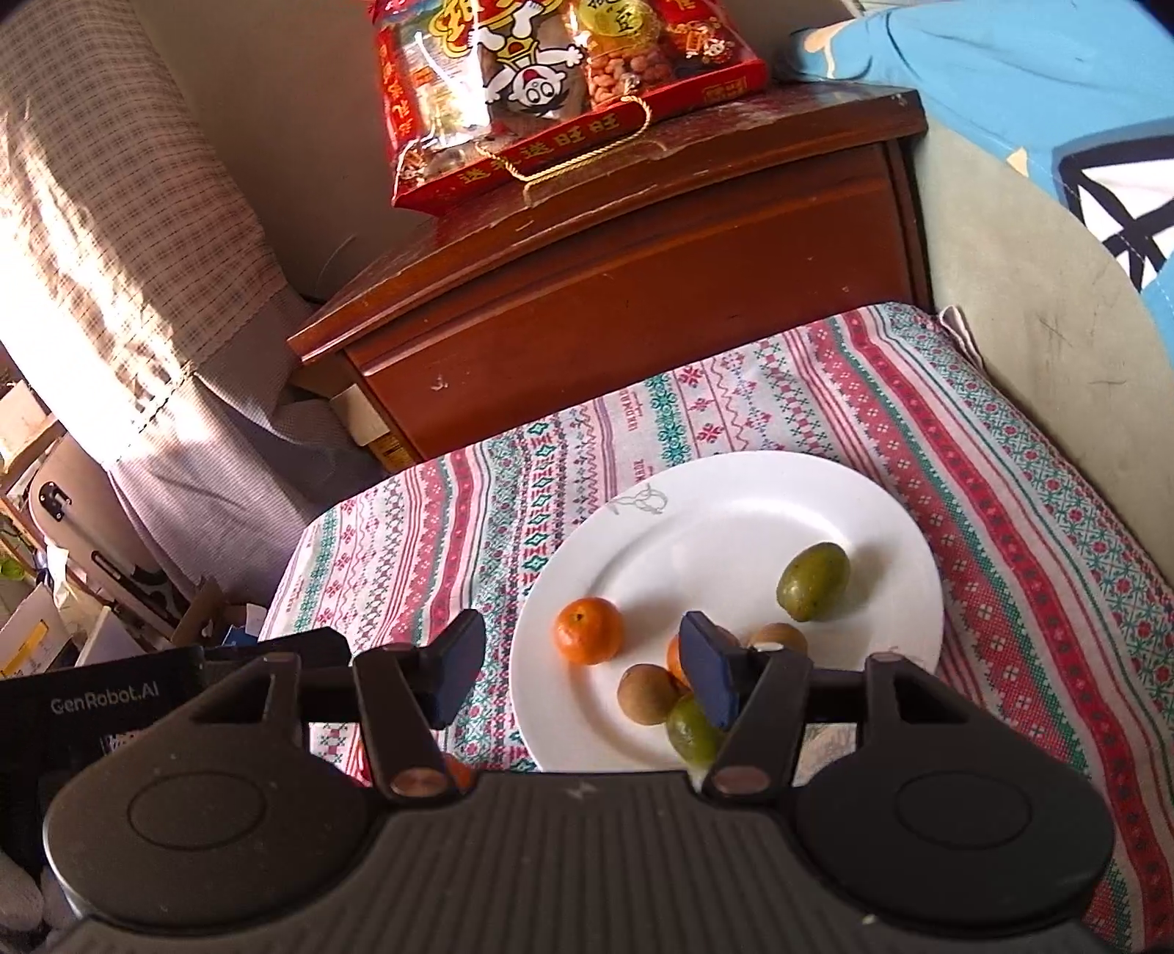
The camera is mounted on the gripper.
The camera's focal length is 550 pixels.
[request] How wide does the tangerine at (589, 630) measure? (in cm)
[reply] 3.5 cm
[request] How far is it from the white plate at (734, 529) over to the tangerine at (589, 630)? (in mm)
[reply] 93 mm
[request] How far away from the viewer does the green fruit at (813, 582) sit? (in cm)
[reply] 21.0 cm
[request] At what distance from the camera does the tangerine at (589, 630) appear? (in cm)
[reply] 24.3 cm
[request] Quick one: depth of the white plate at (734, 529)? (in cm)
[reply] 27.5 cm
